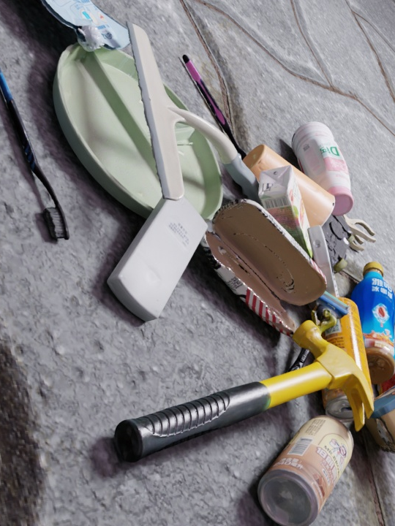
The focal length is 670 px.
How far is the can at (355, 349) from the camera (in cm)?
79.7
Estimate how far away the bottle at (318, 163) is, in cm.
100.5
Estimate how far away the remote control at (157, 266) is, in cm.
62.7
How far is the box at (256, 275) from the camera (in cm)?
73.5
